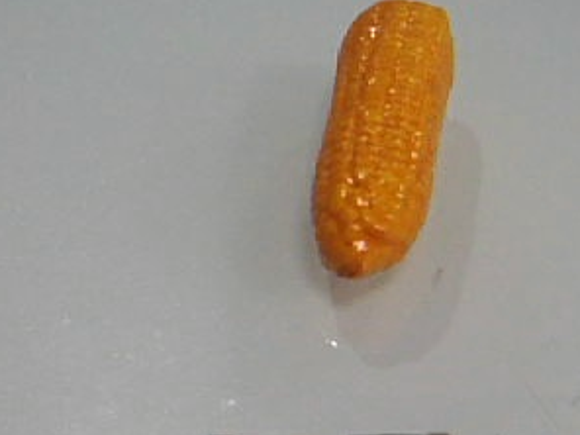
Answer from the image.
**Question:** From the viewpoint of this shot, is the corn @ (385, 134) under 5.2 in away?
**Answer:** No

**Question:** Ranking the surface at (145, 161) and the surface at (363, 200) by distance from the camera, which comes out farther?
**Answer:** The surface at (145, 161)

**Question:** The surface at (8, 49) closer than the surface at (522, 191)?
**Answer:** No

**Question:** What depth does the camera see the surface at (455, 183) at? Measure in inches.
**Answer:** 13.9 in

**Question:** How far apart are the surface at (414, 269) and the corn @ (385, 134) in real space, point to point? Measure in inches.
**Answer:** 1.8 in

